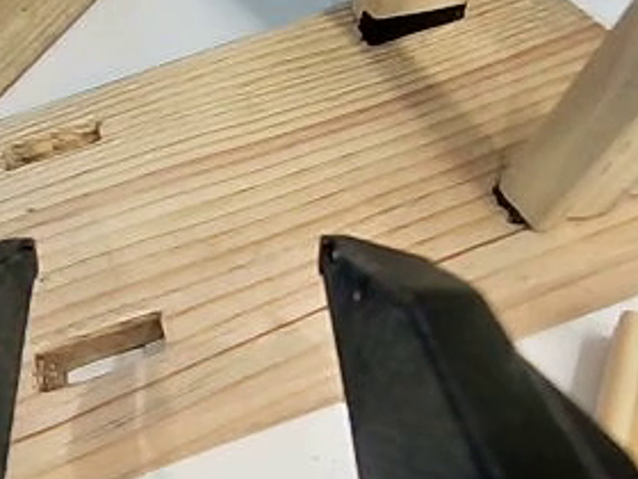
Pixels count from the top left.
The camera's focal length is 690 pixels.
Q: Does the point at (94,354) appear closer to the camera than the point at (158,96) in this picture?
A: yes
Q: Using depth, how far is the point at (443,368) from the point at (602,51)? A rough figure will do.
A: 11 cm
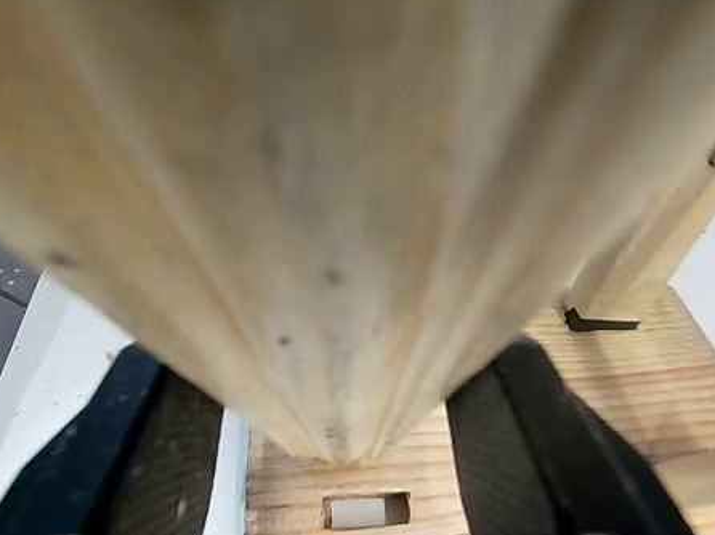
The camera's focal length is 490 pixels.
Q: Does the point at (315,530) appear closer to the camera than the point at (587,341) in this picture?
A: yes
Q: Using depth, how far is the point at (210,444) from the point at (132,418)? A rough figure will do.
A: 2 cm
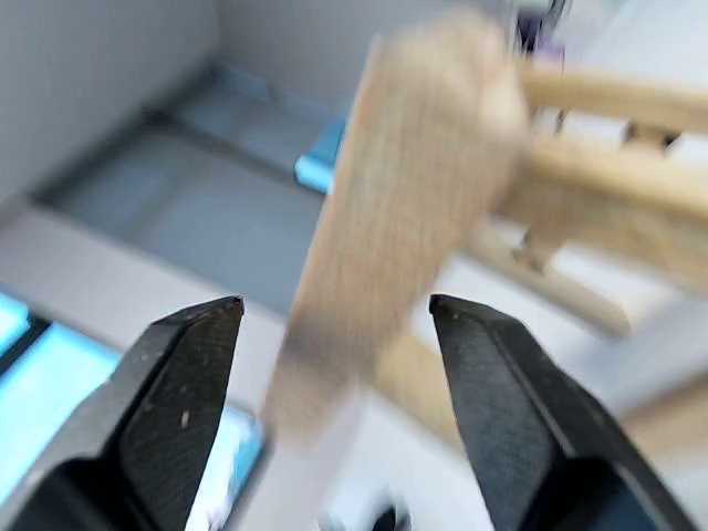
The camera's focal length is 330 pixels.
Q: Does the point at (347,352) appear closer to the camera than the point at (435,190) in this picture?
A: no
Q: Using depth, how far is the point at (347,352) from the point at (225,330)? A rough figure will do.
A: 4 cm
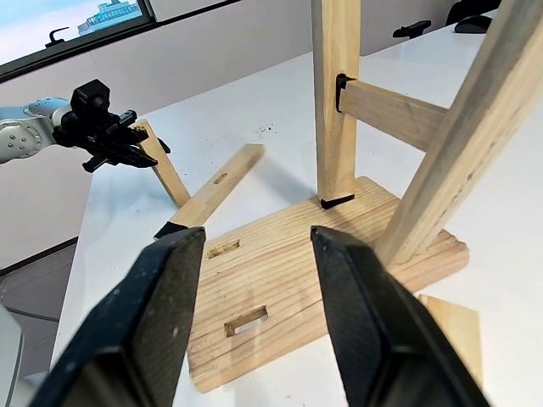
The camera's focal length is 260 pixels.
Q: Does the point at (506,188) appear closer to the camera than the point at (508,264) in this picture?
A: no
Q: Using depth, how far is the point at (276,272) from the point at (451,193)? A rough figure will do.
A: 14 cm
